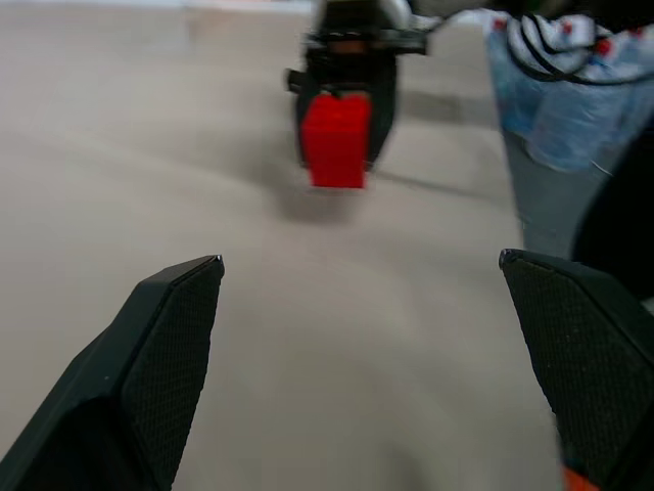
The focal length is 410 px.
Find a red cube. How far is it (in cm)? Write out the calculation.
Position in the image: (336, 138)
Edge pixels: (329, 188), (339, 96)
Apparent size = √((339 − 329)² + (188 − 96)²) = 93 px
Physical size ≈ 4.7 cm
Depth = focal length × physical size ÷ apparent size = 410 × 4.7 ÷ 93 = 20.7 cm
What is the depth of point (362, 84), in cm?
22.6
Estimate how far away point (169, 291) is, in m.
0.074
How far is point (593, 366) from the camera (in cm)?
6.8
